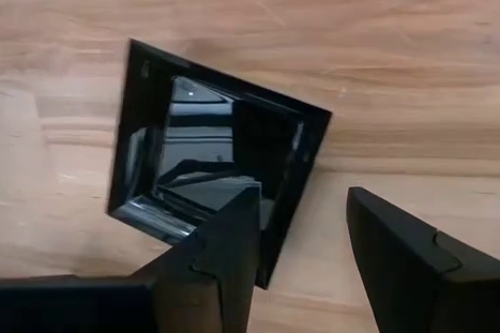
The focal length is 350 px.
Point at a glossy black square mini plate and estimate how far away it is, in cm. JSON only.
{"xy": [217, 136], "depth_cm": 11.8}
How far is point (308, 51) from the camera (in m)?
0.105
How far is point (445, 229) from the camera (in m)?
0.107
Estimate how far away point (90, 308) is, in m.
0.036
